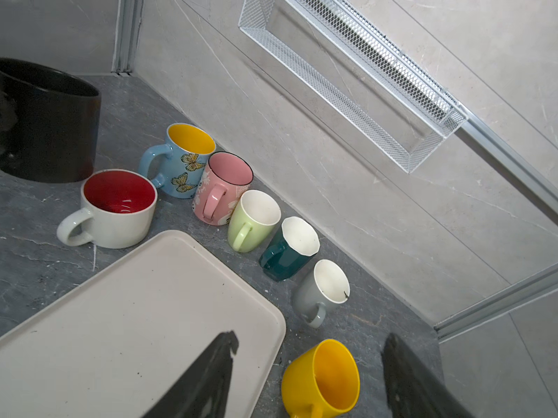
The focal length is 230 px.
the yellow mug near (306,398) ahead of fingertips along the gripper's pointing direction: 11.1 centimeters
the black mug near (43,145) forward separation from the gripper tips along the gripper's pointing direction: 17.3 centimeters
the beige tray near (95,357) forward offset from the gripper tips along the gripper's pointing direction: 10.6 centimeters
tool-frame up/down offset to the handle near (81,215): down: 5.1 centimeters
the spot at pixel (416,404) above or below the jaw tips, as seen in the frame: below
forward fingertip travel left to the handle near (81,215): 19.8 centimeters
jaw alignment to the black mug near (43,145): left: 27.2 centimeters, up: 3.6 centimeters
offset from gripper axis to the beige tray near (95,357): left: 25.2 centimeters, down: 17.7 centimeters
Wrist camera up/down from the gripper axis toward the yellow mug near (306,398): down
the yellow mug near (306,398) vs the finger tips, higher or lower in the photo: lower
